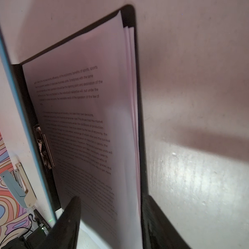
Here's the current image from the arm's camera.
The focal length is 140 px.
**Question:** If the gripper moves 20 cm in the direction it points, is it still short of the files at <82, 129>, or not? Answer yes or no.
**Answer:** No.

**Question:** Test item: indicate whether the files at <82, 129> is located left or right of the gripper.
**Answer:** left

